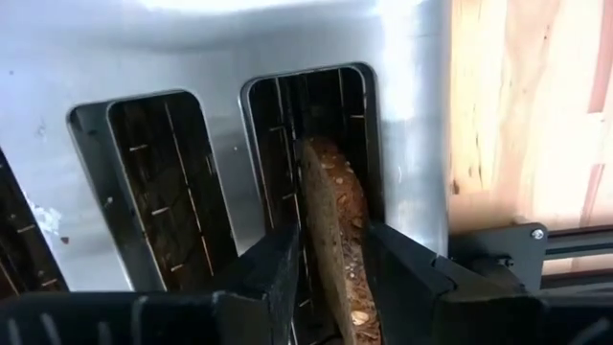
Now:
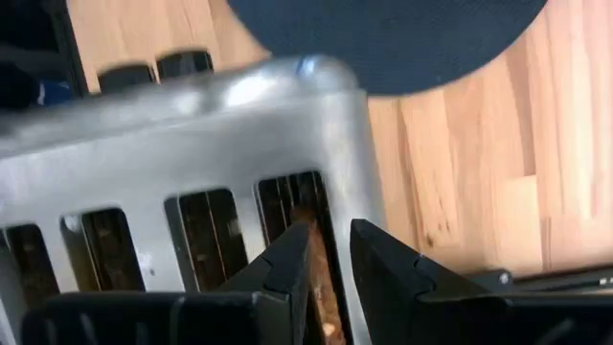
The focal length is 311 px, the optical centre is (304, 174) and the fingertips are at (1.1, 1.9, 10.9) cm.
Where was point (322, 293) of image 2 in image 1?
[356, 271]
